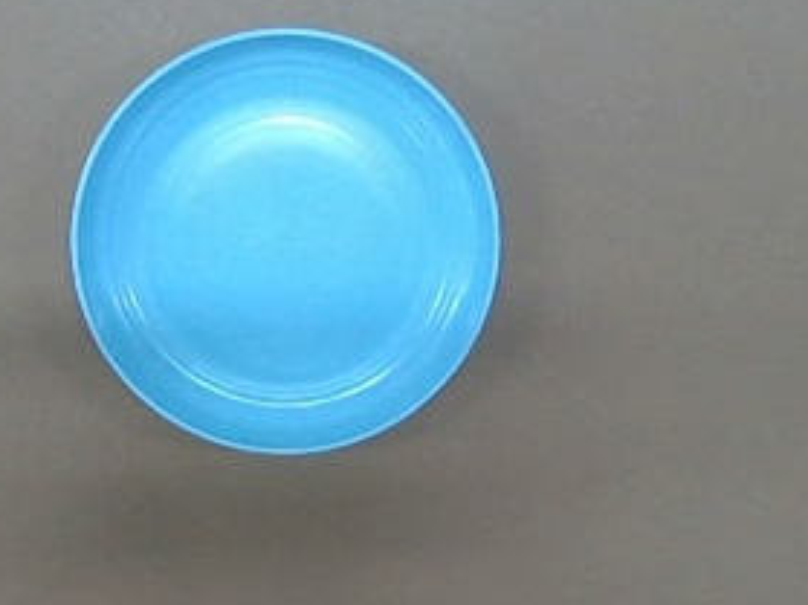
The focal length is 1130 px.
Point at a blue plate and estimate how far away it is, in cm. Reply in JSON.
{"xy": [282, 206], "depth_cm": 52.8}
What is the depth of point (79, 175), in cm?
53.1
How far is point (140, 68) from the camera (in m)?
0.519
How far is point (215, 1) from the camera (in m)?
0.512
